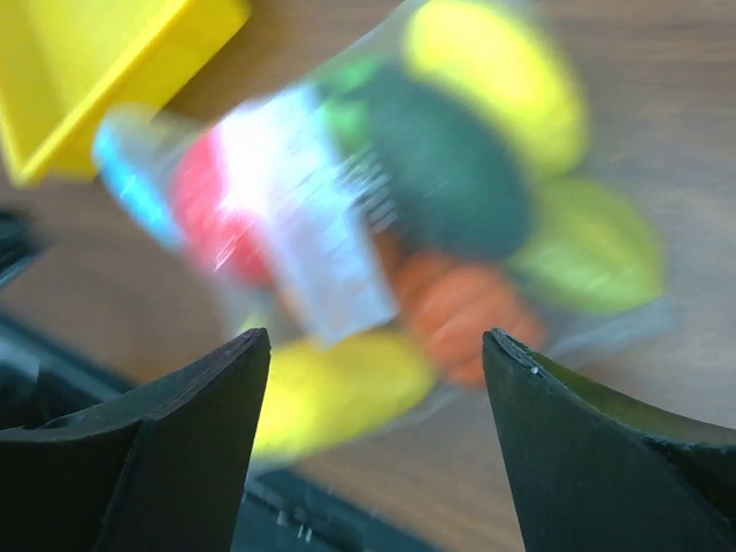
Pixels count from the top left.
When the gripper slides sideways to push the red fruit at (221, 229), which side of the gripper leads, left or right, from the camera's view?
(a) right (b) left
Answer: b
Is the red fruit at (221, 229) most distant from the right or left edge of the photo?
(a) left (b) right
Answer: b
